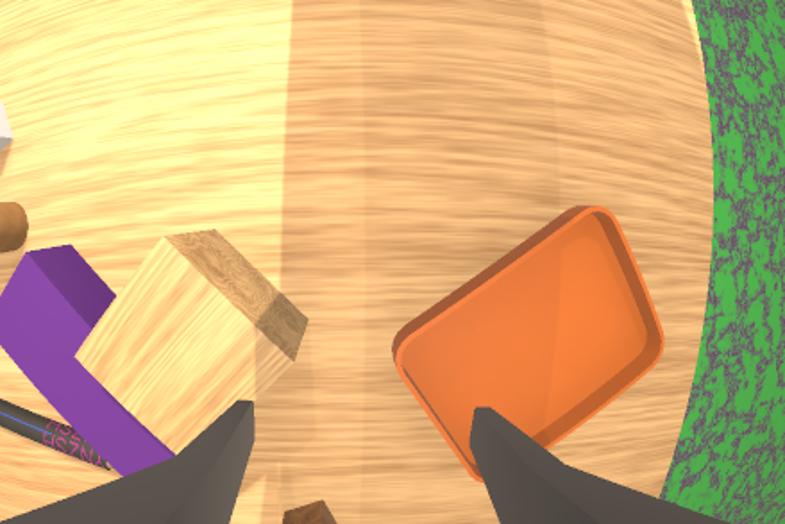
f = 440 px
What is the forward (approach-axis) distance from the jaw tips to the marker?
A. 0.04 metres
B. 0.24 metres
C. 0.14 metres
D. 0.08 metres

A

Should the TCP slide left or right to align with the marker?
A. left
B. right

A

how far ahead along the gripper direction is the tray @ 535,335
A. 0.05 metres
B. 0.12 metres
C. 0.01 metres
D. 0.02 metres

A

How far should the fingers shift up or down, in the wrist frame, to be in line with the block @ 192,337?
A. 0.03 metres down
B. 0.03 metres up

B

From the wrist camera, does the block @ 192,337 show up left or right of the gripper?
A. right
B. left

B

